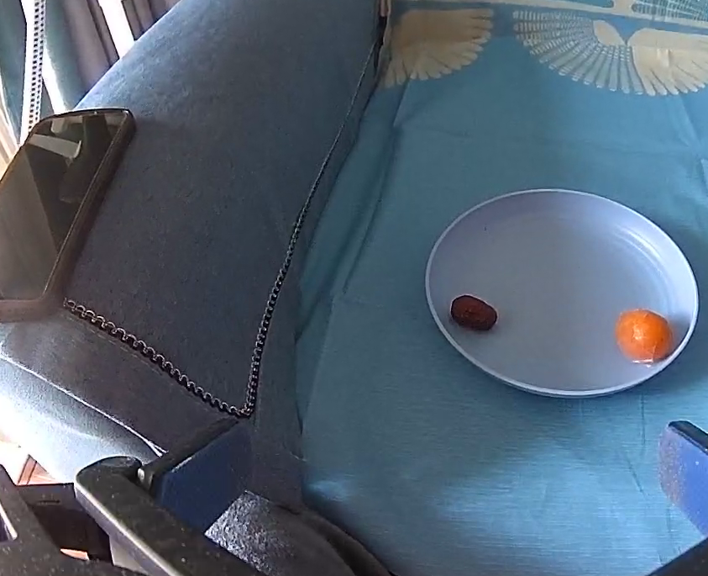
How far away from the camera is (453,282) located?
44.4 cm

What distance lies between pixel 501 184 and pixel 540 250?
9.1 centimetres

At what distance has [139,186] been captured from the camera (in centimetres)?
35.1

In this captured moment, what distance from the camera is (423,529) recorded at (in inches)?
13.56

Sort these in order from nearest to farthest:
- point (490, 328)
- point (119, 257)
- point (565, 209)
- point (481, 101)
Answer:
point (119, 257), point (490, 328), point (565, 209), point (481, 101)

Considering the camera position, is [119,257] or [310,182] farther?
[310,182]

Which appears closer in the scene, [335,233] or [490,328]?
[490,328]

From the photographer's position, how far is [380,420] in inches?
15.15

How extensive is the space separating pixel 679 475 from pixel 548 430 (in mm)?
263

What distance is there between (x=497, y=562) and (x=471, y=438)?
0.08 metres

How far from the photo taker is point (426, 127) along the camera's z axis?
1.952ft

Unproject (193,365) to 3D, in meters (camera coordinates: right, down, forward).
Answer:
(-0.086, 0.040, 0.323)

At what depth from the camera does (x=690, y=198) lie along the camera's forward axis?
0.49m

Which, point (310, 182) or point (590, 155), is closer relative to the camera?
point (310, 182)

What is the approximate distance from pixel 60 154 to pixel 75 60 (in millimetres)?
615

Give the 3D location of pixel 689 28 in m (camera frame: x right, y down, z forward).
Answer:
(0.410, -0.329, 0.652)

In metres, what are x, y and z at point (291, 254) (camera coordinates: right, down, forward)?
(-0.046, -0.024, 0.453)

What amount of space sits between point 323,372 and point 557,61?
0.47m

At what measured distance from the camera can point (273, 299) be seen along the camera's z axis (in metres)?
0.42

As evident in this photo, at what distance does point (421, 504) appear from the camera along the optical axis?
35.3 centimetres

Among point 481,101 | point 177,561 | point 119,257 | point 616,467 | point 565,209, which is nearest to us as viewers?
point 177,561

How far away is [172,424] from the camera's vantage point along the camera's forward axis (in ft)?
0.98

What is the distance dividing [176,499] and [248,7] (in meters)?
0.49
